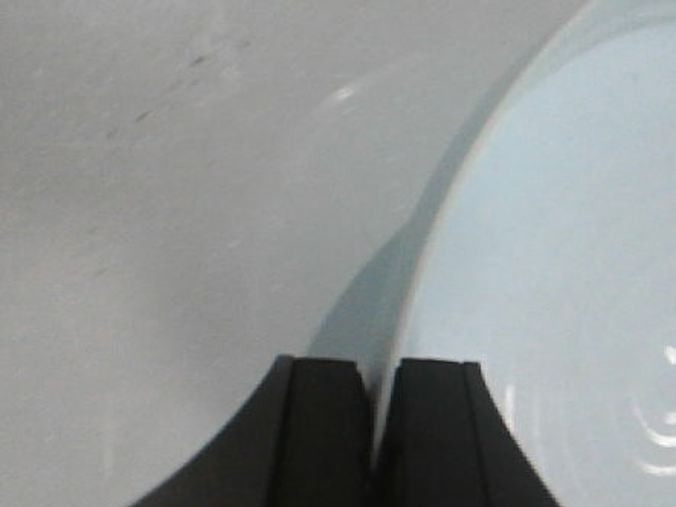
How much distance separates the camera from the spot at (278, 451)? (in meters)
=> Approximately 0.091m
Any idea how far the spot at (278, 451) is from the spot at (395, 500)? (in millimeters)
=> Approximately 16mm
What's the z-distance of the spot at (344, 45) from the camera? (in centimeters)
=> Approximately 19.0cm
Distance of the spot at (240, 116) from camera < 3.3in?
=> No
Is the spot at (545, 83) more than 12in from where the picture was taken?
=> No
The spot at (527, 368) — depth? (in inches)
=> Approximately 6.2in
